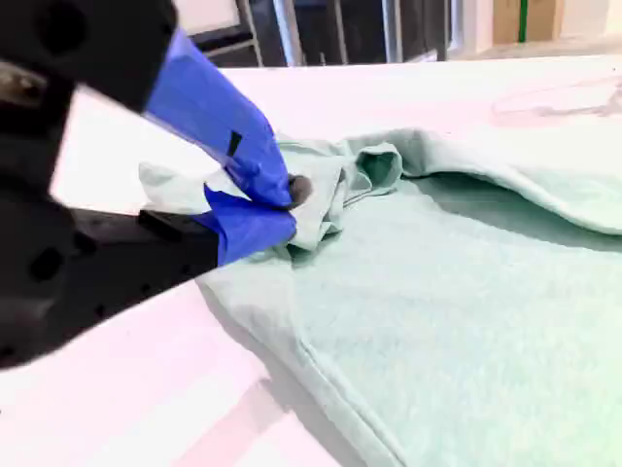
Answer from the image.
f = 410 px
How far away from the viewer does pixel (72, 413) sit?
=> 139 millimetres
please estimate depth for pixel (448, 33)
=> 2101 millimetres
Where along the depth axis is pixel (177, 388), counting from the camera?
=> 141 millimetres
Let me know the depth of pixel (109, 428).
=> 132 millimetres
What's the straight distance from pixel (254, 361) over to pixel (448, 33)?
=> 2319 millimetres
What's the depth of pixel (254, 361) in this frame?
=> 145 millimetres
Tell me if pixel (120, 445) is farther away than pixel (219, 346). (Y/N)
=> N
